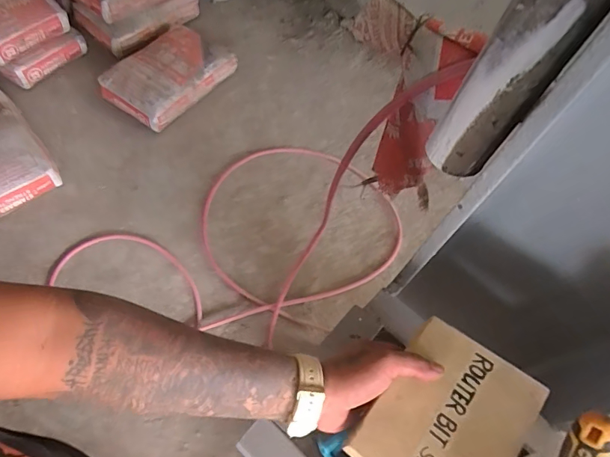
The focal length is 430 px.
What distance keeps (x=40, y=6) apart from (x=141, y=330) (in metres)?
1.761

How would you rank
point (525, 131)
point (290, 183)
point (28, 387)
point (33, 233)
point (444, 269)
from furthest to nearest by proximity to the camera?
point (290, 183)
point (33, 233)
point (444, 269)
point (525, 131)
point (28, 387)

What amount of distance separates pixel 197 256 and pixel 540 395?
1.294 metres

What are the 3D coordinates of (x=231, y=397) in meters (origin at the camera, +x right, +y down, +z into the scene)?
(-0.065, 0.149, 0.362)

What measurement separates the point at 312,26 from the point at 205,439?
1.882 m

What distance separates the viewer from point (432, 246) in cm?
48.4

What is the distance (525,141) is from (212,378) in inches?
12.08

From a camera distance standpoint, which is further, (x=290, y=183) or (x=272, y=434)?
(x=290, y=183)

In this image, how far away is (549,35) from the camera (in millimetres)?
326

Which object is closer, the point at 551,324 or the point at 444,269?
the point at 551,324

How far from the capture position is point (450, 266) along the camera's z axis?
0.681 m

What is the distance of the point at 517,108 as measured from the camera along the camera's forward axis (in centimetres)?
38.0

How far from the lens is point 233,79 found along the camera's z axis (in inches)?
76.23

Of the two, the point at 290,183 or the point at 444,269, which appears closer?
the point at 444,269

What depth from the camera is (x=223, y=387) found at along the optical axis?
1.172ft

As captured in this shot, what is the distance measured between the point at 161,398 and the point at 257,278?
1.259 metres

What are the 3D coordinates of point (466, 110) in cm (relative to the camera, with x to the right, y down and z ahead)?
(13.5, -10.0, 39.8)

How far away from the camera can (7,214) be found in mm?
1457

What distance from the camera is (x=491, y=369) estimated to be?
0.447m

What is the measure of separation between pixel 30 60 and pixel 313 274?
1429mm

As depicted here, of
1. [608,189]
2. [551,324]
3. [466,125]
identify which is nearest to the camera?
[466,125]

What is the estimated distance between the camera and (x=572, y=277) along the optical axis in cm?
54.9

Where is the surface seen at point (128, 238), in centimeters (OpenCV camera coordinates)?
(-66.8, 3.8, 153.4)
